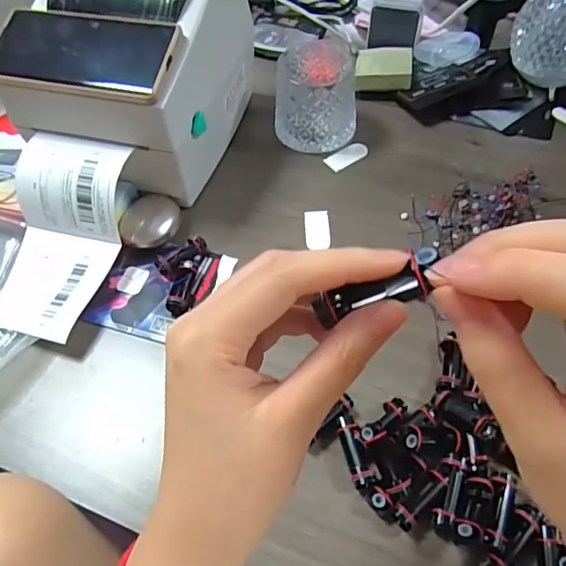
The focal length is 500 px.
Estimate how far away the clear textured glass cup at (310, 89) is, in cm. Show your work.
Opposite edges: (315, 39), (315, 154)
True span ≈ 12.3 cm
Apparent span = 154 − 39 = 115 px
Distance = focal length × true span ÷ apparent span = 500 × 12.3 ÷ 115 = 53.5 cm
